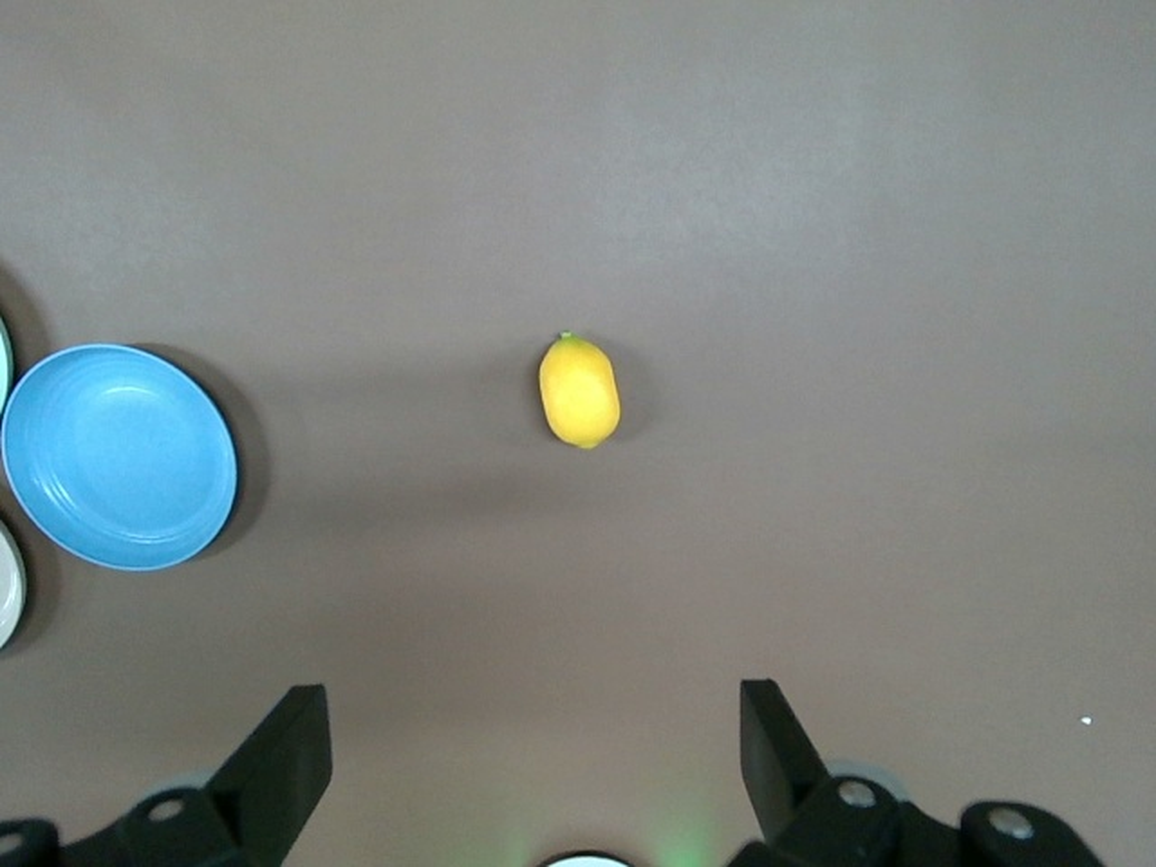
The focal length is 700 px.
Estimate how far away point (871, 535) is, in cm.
60.5
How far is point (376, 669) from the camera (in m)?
0.648
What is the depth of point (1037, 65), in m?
0.518
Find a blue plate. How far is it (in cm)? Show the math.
Position in the image: (118, 456)
Opposite edges: (30, 368), (209, 547)
Size in the image = √((209 - 30)² + (547 - 368)²) = 253 px
Physical size ≈ 20.0 cm
Distance from the camera = focal length × physical size / size in the image = 700 × 20.0 / 253 = 55.3 cm
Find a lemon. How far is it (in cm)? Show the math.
Position in the image: (580, 391)
Opposite edges: (567, 332), (590, 449)
Size in the image = √((590 - 567)² + (449 - 332)²) = 119 px
Physical size ≈ 9.2 cm
Distance from the camera = focal length × physical size / size in the image = 700 × 9.2 / 119 = 54.1 cm
